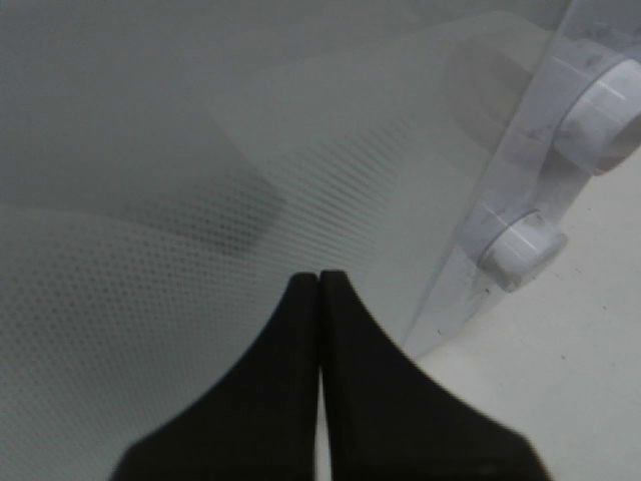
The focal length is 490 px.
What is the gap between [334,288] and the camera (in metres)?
0.108

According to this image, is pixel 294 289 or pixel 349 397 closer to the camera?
pixel 349 397

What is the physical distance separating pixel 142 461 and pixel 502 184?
17.6 centimetres

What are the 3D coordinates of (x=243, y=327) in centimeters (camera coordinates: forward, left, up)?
(14.9, 2.3, -3.3)

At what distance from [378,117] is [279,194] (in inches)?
1.33

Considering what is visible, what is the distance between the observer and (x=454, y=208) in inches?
7.50

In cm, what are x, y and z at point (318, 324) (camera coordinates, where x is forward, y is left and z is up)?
(10.1, 0.0, -2.1)

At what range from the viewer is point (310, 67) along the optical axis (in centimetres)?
10.8

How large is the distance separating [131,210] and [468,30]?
9.7cm

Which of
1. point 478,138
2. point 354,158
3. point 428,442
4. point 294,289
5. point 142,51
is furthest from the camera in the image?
point 478,138

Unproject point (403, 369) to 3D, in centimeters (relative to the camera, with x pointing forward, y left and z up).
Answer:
(7.8, -1.3, -2.4)

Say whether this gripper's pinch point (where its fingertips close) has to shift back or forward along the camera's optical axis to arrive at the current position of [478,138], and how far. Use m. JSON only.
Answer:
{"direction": "forward", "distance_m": 0.049}

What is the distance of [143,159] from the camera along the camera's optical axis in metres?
0.096

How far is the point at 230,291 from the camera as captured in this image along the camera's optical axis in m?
0.135

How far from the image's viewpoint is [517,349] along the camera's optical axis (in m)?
0.325

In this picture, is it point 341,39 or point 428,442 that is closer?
point 428,442

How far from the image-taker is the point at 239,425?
63mm

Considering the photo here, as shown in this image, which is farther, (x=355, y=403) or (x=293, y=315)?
(x=293, y=315)

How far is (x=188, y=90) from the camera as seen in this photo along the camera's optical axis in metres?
0.093

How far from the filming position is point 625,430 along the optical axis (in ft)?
0.963

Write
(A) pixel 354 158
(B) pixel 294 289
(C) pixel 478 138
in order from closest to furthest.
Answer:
(B) pixel 294 289, (A) pixel 354 158, (C) pixel 478 138

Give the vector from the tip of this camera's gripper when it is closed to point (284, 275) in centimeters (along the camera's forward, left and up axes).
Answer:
(2.6, 1.0, 1.5)

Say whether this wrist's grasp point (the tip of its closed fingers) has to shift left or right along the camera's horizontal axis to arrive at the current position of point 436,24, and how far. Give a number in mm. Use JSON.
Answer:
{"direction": "right", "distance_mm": 29}

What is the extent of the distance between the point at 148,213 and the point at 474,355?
26.8 cm

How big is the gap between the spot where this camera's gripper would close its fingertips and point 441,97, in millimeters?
79

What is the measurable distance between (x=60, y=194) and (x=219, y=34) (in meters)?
0.041

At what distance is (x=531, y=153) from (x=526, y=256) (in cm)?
4.5
